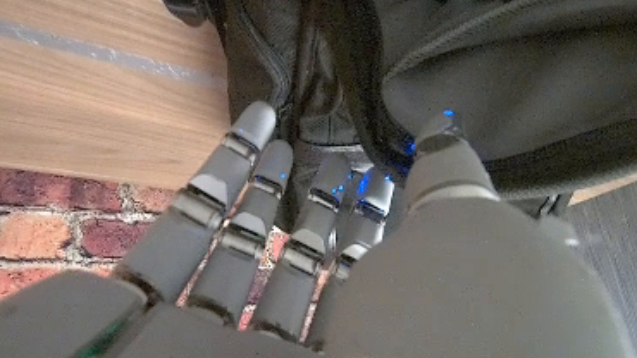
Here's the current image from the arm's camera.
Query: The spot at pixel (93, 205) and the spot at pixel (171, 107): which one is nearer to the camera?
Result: The spot at pixel (171, 107) is the nearer one.
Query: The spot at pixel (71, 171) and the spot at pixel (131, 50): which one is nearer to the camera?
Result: The spot at pixel (131, 50) is the nearer one.
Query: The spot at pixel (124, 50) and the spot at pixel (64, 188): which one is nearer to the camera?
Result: The spot at pixel (124, 50) is the nearer one.
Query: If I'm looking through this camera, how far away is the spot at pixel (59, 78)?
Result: 38.7 cm or so.
